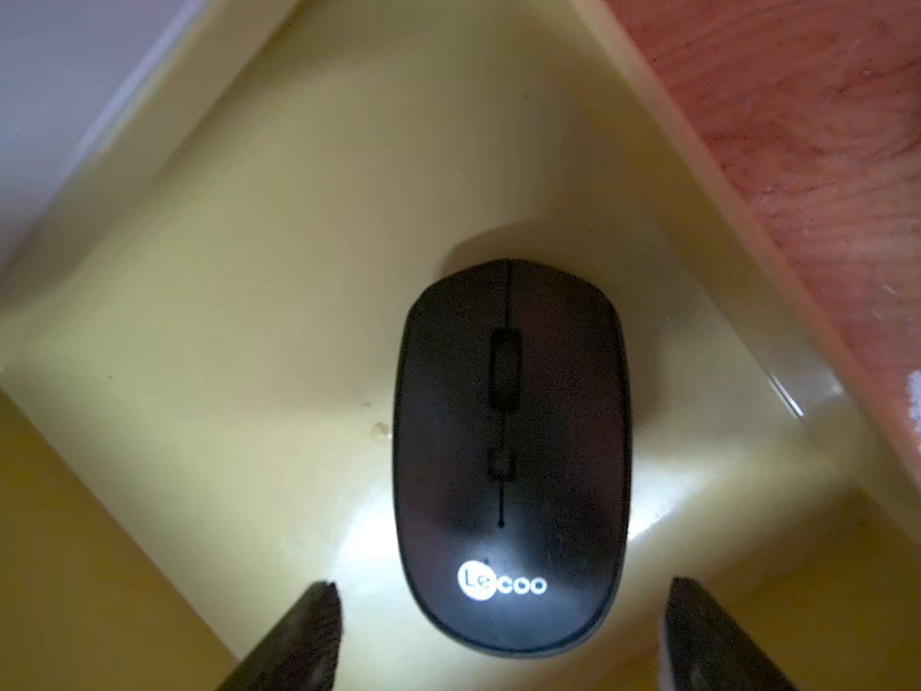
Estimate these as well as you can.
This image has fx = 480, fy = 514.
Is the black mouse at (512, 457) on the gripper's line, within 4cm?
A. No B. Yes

B

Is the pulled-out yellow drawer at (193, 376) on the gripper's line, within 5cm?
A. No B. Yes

A

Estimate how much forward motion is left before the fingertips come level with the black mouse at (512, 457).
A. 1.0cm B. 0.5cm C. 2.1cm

C

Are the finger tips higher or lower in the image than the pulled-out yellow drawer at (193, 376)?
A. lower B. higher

A

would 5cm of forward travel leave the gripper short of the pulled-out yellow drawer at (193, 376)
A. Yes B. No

A

